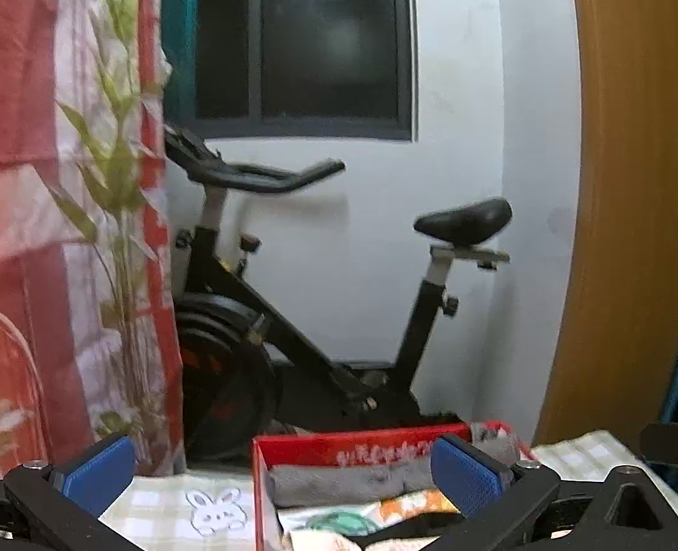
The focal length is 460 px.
1. Can you tell if the point at (x=367, y=385) is more than 49 centimetres away from the camera?
A: Yes
B: No
A
2. Can you tell if the point at (x=233, y=42) is more than 300 centimetres away from the camera?
A: No
B: Yes
A
3. Can you tell if the point at (x=134, y=438) is more than 200 centimetres away from the camera?
A: Yes
B: No
B
4. Can you tell if the point at (x=589, y=0) is more than 100 centimetres away from the camera?
A: No
B: Yes
A
5. Can you tell if the point at (x=461, y=37) is more than 180 centimetres away from the camera?
A: No
B: Yes
A
6. Can you tell if the point at (x=58, y=65) is more than 25 centimetres away from the camera?
A: No
B: Yes
B
7. Roughly how far is the point at (x=134, y=438) from the point at (x=589, y=0) in the actual scene?
A: 233.0 centimetres
B: 128.6 centimetres
C: 422.1 centimetres
B
8. Give the depth of the point at (x=224, y=273) relative to the camera.
A: 238.6 centimetres
B: 491.4 centimetres
C: 1011.9 centimetres
D: 115.9 centimetres
D
